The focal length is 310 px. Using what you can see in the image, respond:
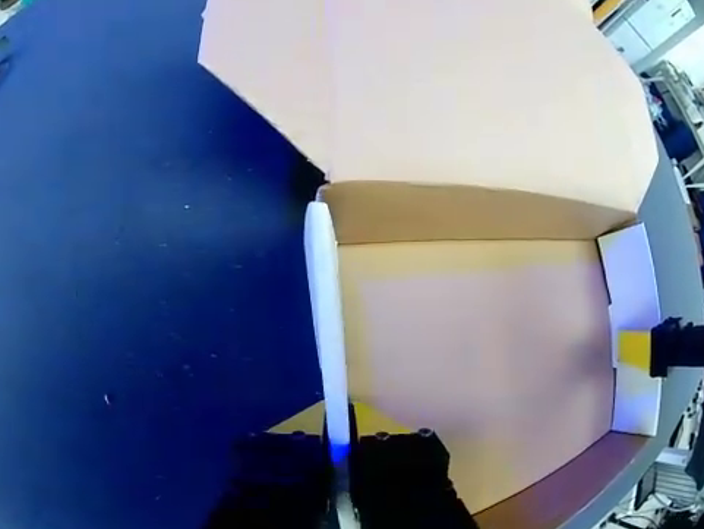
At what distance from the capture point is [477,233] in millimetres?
122

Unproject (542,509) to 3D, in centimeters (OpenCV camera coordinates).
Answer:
(11.2, 13.6, 10.9)

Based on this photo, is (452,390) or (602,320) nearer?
(452,390)

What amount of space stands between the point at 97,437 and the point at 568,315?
233 mm

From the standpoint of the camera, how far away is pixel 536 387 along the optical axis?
123 millimetres

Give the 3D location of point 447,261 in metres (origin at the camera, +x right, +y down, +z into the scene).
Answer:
(0.040, -0.002, 0.125)

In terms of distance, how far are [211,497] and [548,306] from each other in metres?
0.18

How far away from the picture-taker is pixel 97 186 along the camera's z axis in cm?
10.0

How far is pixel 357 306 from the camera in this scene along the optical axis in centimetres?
11.3

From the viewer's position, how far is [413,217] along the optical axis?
4.10 inches

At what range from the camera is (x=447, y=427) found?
109 mm

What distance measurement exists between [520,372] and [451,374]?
0.04 metres

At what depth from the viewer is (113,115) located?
4.27 inches

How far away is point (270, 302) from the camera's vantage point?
0.11 metres

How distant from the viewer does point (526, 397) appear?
0.12 m

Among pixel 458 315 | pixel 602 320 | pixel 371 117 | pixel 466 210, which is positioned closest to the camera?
pixel 371 117

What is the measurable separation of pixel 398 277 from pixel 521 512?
0.15m

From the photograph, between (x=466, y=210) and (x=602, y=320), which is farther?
(x=602, y=320)

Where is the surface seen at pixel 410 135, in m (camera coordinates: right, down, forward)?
(0.016, -0.036, 0.079)

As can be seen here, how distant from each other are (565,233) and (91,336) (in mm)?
229

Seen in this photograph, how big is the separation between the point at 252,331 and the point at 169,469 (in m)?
0.07

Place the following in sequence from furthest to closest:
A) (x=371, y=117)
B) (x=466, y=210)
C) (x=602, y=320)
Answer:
(x=602, y=320) > (x=466, y=210) > (x=371, y=117)

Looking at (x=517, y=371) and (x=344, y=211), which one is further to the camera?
(x=517, y=371)
